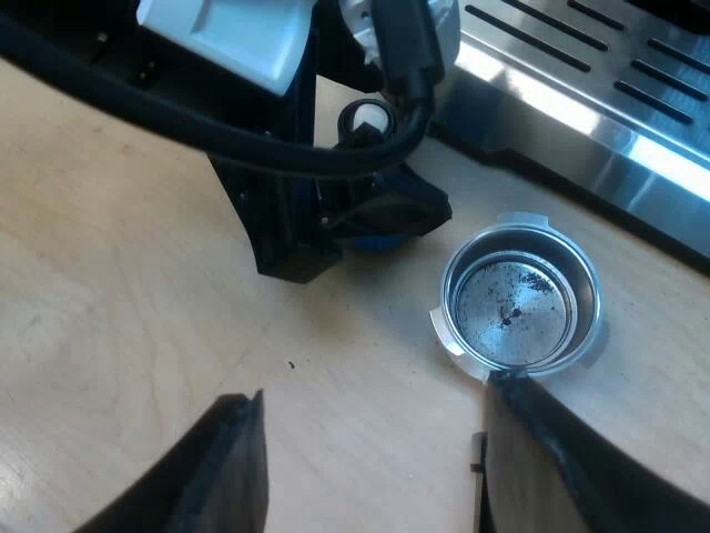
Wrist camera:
**Along the viewing direction, how far away is point (186, 329) (millimeters)? Tell me briefly.**
316mm.

**What's the camera's distance to point (131, 310) (millimeters)? Tell me briefly.**
Point (131, 310) sits about 321mm away.

**Point (188, 258) is how far from the camera (millimeters)? Tell me briefly.**
I'd say 332mm.

**Give me the range from the camera to point (398, 501). Give it in millimeters. Tell me briefly.**
Its depth is about 281mm.

**What depth would a depth sensor at the camera report for point (108, 241) (millimeters)? Tell me briefly.**
About 337mm from the camera.

**Estimate the camera's range to point (402, 311). Give it in millimeters. Tell me briefly.**
Around 318mm.

**Depth reading at point (559, 33) (millimeters)? Tell me briefly.**
Close to 315mm.

**How far apart, point to point, are point (108, 241) and point (398, 501) (millimeters)? Tell me briefly.**
The distance is about 188mm.

